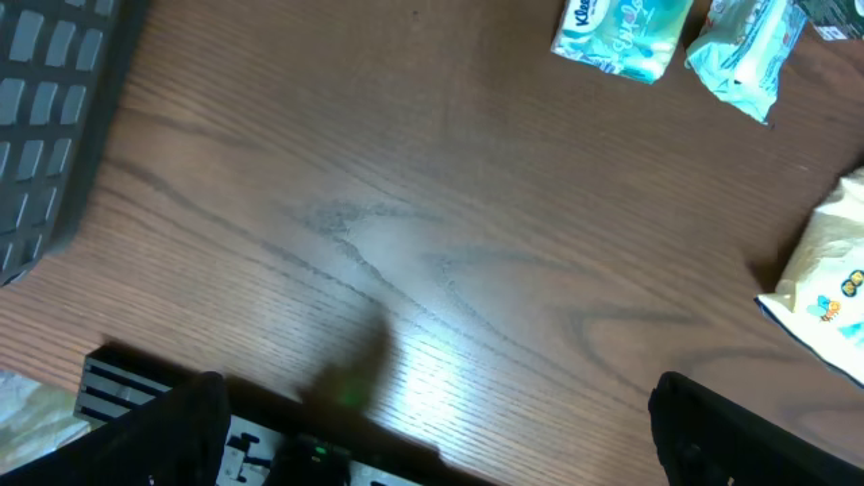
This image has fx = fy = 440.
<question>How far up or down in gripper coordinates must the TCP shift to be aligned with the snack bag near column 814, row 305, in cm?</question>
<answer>down 10.4</answer>
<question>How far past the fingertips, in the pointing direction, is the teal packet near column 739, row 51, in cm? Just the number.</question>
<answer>21.2</answer>
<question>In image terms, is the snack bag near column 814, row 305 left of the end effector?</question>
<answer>No</answer>
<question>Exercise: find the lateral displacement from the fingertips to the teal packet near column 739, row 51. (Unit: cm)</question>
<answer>right 18.2</answer>
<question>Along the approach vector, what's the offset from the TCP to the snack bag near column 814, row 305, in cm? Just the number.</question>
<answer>18.9</answer>
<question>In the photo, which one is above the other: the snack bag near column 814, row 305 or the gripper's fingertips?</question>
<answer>The snack bag near column 814, row 305</answer>
